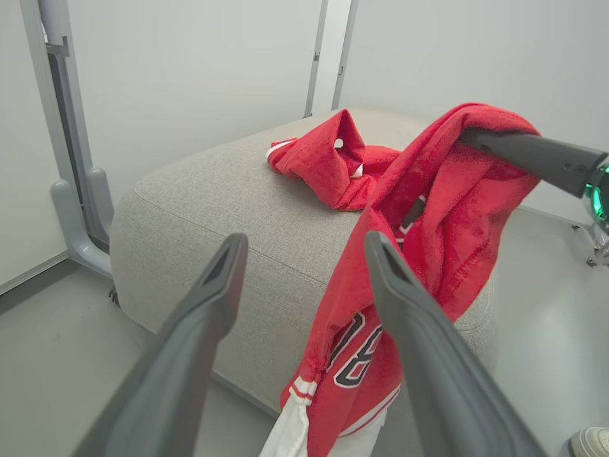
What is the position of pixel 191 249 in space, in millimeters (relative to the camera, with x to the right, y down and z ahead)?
(-142, 27, 401)

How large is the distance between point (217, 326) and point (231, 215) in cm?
33.8

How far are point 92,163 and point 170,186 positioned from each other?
0.367 metres

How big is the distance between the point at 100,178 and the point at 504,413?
83.9 centimetres

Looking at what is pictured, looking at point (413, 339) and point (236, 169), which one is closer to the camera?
point (413, 339)

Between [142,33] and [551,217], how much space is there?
1742mm

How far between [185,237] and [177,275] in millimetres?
54

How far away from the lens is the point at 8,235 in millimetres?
580

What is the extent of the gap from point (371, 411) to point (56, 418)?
0.538 meters

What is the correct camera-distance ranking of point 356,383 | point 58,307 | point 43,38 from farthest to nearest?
1. point 58,307
2. point 43,38
3. point 356,383

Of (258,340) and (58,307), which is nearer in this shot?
(258,340)

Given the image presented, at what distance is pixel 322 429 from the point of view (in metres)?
0.238

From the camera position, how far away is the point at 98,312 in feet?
2.213

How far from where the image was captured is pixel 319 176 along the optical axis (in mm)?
383

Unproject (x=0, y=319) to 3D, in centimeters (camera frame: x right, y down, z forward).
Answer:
(-61.2, 18.3, 62.3)

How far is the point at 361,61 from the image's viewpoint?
4.360ft

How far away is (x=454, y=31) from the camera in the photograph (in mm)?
1131

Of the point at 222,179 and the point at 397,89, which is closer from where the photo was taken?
the point at 222,179

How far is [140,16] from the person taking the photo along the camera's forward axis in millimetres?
649

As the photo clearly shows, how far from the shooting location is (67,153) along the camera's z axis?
63.0cm

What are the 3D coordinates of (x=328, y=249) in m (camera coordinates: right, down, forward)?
(0.028, 0.025, 0.366)

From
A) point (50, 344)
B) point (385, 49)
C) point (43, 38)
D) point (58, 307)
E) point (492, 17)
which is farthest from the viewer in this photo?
point (385, 49)

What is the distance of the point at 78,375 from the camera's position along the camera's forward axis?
1.836 ft
